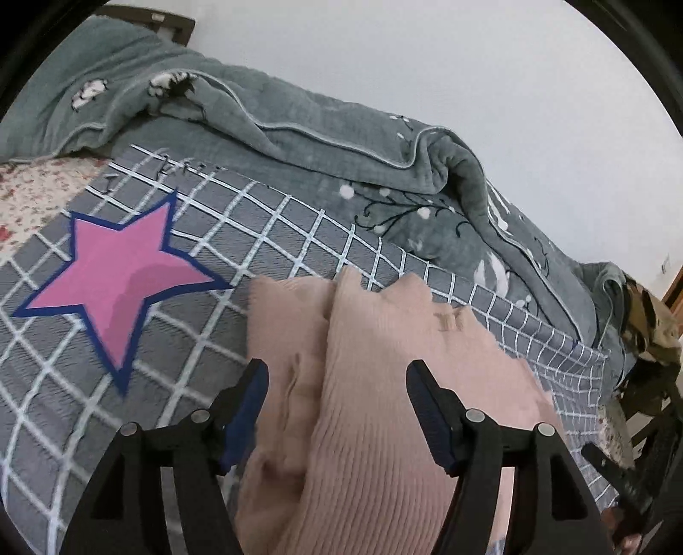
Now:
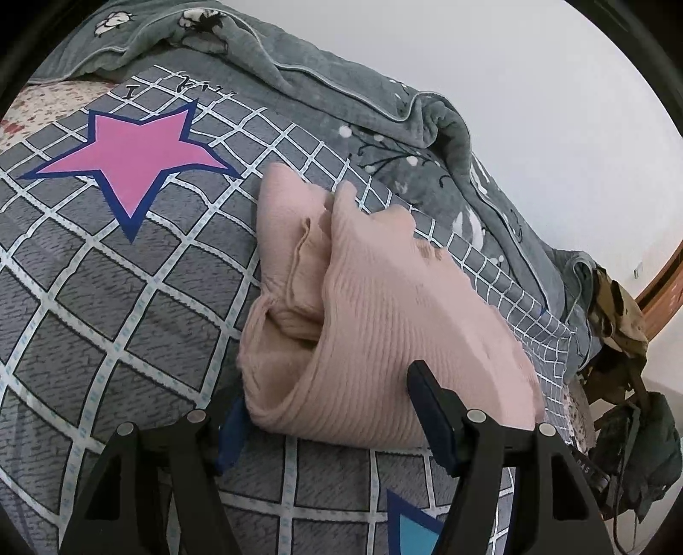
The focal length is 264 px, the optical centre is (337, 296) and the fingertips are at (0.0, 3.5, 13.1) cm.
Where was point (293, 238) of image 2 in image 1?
[282, 383]
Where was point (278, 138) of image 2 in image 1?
[270, 222]
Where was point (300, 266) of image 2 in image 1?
[286, 419]
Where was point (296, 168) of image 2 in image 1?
[293, 257]
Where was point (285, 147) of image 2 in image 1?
[278, 233]
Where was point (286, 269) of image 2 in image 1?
[273, 422]
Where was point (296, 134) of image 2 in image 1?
[291, 210]
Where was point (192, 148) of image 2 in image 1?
[173, 261]
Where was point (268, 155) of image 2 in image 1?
[259, 248]
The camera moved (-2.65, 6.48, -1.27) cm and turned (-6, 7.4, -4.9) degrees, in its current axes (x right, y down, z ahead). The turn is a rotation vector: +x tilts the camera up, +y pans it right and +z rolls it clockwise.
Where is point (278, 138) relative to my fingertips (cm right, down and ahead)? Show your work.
In image 1: (270, 222)
Lens distortion: too large to triangulate
Depth by eye ≈ 24.3 cm
Right of the camera ≈ -6.3 cm
Down from the camera ≈ -17.1 cm
From the fingertips = (right, down, depth) − fingertips = (-6.3, -17.1, 24.3) − (0.0, 3.5, 13.1) = (-6.3, -20.6, 11.2) cm
Would the fingertips close on that exact spot? no
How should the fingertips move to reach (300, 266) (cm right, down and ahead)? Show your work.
In image 1: (286, 419)
Lens distortion: too large to triangulate
Depth by eye ≈ 13.6 cm
Right of the camera = (x − centre x) × depth / focal length = (300 − 337) × 13.6 / 264 = -1.9 cm
Down from the camera = (y − centre y) × depth / focal length = (266 − 296) × 13.6 / 264 = -1.5 cm
From the fingertips = (right, down, depth) − fingertips = (-1.9, -1.5, 13.6) − (0.0, 3.5, 13.1) = (-1.9, -5.0, 0.5) cm
Would the fingertips close on that exact spot? no
